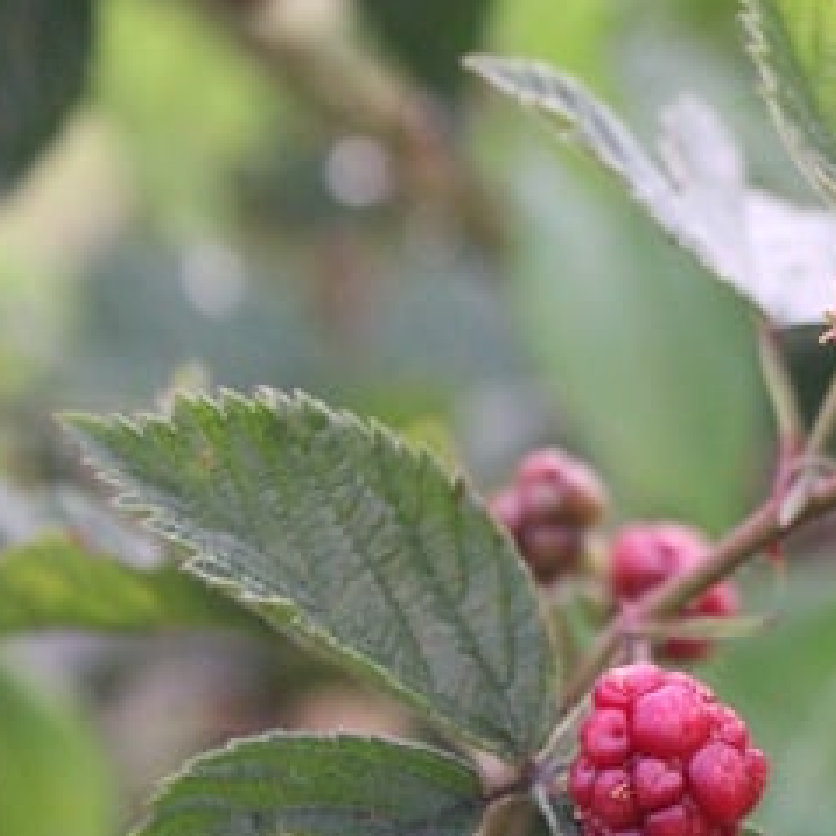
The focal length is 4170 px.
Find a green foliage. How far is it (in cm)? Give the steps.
Pixel: (344, 550)
Edges: (75, 418), (554, 690)
Size in the image = √((554 − 75)² + (690 − 418)²) = 551 px
True size ≈ 4.8 cm
Depth = focal length × true size ÷ size in the image = 4170 × 4.8 ÷ 551 = 36.3 cm
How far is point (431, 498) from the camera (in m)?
0.366
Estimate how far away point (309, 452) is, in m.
0.362
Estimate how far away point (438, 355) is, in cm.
69.4
